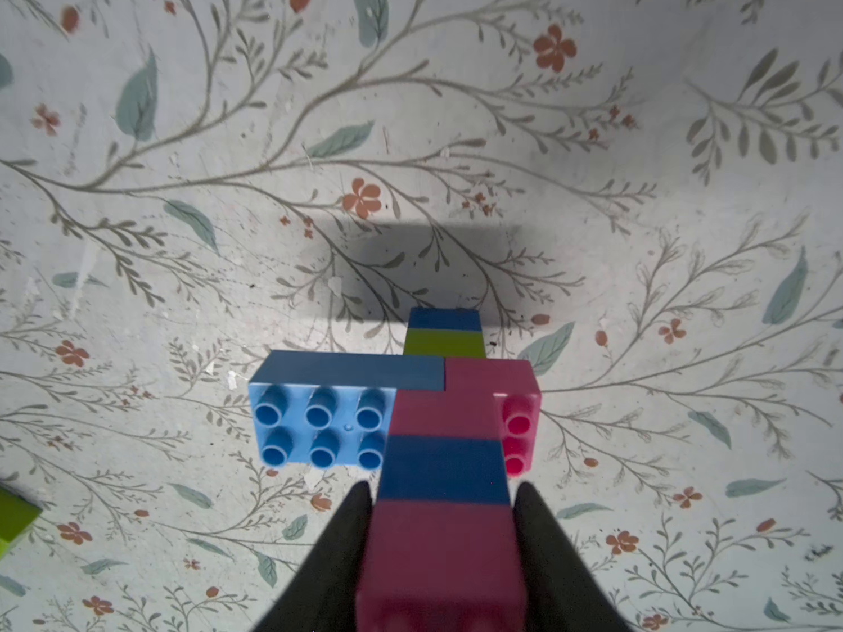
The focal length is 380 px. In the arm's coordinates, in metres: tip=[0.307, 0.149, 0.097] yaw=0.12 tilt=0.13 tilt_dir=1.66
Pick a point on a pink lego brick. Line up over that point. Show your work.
Pink lego brick: at (428, 412)
Going straight down, the gripper lands at: (450, 336)
Gap right in the image: about -0.006 m
Gap up in the image: about 0.011 m, after correcting for the viewing angle (in raw pixels, the point is below the landing spot)
Image right, in the arm's axes = (cos(yaw), sin(yaw)) = (cos(0.12), sin(0.12)) = (0.993, 0.120)
Image up, in the arm's axes = (-sin(yaw), cos(yaw)) = (-0.120, 0.993)
Move = gap right * image right + gap up * image up = -0.006 * (0.993, 0.120) + 0.011 * (-0.120, 0.993) = (-0.007, 0.010) m
Goal = tip + move = (0.307, 0.149) + (-0.007, 0.010) = (0.300, 0.159) m
Distance to move = sqrt((-0.007)^2 + 0.010^2) = 0.012 m
Lined up before moving (within 0.02 m)? 0.012 < 0.02, so yes
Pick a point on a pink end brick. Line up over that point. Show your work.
Pink end brick: at (495, 377)
Going straight down, the gripper lands at: (450, 336)
Gap right in the image: about 0.015 m
Gap up in the image: about 0.011 m, after correcting for the viewing angle (in raw pixels, the point is below the landing spot)
Image right, in the arm's axes = (cos(yaw), sin(yaw)) = (cos(0.12), sin(0.12)) = (0.993, 0.120)
Image up, in the arm's axes = (-sin(yaw), cos(yaw)) = (-0.120, 0.993)
Move = gap right * image right + gap up * image up = 0.015 * (0.993, 0.120) + 0.011 * (-0.120, 0.993) = (0.014, 0.013) m
Goal = tip + move = (0.307, 0.149) + (0.014, 0.013) = (0.321, 0.162) m
Distance to move = sqrt(0.014^2 + 0.013^2) = 0.019 m
Lined up before moving (within 0.02 m)? 0.019 < 0.02, so yes
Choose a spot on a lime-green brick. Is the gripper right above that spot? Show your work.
Lime-green brick: at (424, 342)
Going straight down, the gripper lands at: (450, 336)
Gap right in the image: about -0.010 m
Gap up in the image: about 0.010 m
Image right, in the arm's axes = (cos(yaw), sin(yaw)) = (cos(0.12), sin(0.12)) = (0.993, 0.120)
Image up, in the arm's axes = (-sin(yaw), cos(yaw)) = (-0.120, 0.993)
Move = gap right * image right + gap up * image up = -0.010 * (0.993, 0.120) + 0.010 * (-0.120, 0.993) = (-0.011, 0.009) m
Goal = tip + move = (0.307, 0.149) + (-0.011, 0.009) = (0.296, 0.158) m
Distance to move = sqrt((-0.011)^2 + 0.009^2) = 0.014 m
Lined up (within 0.02 m)? 0.014 < 0.02, so yes
